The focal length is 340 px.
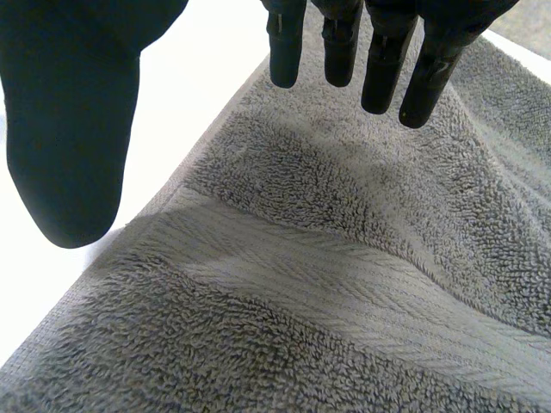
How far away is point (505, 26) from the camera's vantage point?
715mm
